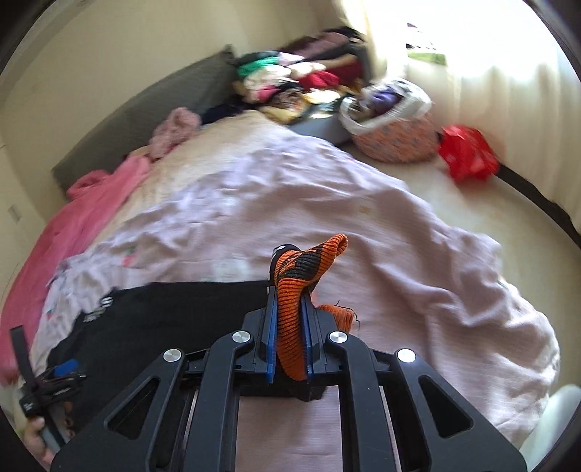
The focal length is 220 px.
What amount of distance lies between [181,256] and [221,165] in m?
0.431

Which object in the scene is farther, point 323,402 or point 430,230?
point 430,230

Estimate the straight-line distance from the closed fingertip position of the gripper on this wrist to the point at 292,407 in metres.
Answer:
0.111

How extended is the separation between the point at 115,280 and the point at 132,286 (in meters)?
0.096

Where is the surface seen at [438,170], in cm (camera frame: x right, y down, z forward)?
(85.4, -39.3, 102.5)

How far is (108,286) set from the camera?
371 millimetres

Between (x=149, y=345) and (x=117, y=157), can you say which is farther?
(x=117, y=157)

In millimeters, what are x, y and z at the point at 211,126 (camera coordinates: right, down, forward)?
(-547, -795, 1370)

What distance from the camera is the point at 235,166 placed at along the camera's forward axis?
524mm

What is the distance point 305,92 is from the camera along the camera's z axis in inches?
49.95

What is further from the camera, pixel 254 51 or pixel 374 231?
pixel 254 51

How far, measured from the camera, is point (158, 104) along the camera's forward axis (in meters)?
1.422

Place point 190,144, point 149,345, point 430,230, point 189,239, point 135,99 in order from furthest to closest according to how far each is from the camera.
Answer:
point 135,99
point 190,144
point 189,239
point 149,345
point 430,230

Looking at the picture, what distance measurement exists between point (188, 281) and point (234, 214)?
130 millimetres

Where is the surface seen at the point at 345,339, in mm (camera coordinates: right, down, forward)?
(20, 36, 72)

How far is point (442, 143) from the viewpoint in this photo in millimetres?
934

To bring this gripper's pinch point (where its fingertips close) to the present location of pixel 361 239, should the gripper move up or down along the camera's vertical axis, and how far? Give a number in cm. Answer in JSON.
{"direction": "up", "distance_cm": 3.5}

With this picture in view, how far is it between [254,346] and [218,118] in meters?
1.777

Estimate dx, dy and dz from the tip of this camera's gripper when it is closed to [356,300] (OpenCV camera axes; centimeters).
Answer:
(6.6, 2.5, 7.9)

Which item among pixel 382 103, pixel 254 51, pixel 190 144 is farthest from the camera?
pixel 254 51

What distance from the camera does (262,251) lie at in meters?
0.297

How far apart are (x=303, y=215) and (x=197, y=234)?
186mm

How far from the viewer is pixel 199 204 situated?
459 mm

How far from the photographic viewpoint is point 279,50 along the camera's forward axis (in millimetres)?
1221

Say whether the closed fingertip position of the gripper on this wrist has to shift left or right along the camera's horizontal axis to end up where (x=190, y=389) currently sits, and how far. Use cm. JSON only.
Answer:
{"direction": "left", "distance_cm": 3.3}

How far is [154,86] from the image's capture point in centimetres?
138.7

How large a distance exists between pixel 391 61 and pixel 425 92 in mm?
304
